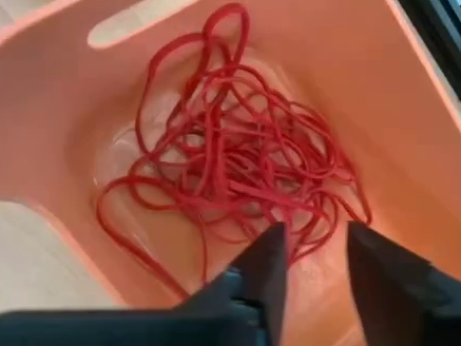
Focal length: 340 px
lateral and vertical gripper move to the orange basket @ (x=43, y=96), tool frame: 8.9 cm left; 4.2 cm up
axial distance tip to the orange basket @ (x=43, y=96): 1.9 cm
